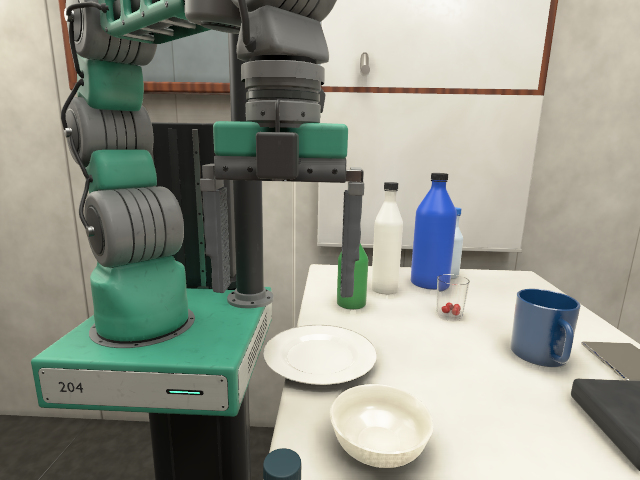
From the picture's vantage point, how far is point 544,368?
2.273 feet

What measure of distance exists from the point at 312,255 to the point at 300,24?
133.5cm

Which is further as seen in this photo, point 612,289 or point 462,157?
point 612,289

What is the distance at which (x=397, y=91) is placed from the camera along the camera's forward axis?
137.6 centimetres

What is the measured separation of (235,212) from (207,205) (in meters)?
0.372

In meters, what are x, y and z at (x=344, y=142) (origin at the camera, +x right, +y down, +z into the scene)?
(0.020, -0.080, 0.325)

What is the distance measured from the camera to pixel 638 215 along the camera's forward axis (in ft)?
5.032

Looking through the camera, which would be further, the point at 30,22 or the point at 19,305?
the point at 19,305

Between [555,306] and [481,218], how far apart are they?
2.526ft

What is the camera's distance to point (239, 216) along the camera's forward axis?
28.18 inches

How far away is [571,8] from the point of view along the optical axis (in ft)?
4.497

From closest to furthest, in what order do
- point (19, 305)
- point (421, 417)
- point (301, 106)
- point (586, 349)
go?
point (301, 106) < point (421, 417) < point (586, 349) < point (19, 305)

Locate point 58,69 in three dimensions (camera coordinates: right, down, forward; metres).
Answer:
(-0.982, -0.640, 1.492)

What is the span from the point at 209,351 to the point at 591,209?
5.135ft

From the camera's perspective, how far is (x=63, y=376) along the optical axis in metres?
0.558

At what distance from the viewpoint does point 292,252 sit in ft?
5.347

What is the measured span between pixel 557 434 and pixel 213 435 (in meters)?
0.712

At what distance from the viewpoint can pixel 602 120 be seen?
1455 millimetres

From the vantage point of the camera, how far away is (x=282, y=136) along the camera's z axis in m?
0.305

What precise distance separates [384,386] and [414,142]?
3.448ft

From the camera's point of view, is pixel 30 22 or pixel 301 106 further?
pixel 30 22

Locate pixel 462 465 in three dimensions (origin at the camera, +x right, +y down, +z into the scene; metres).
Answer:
(0.173, 0.273, 0.482)

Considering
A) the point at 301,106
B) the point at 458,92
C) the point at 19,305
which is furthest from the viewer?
the point at 19,305
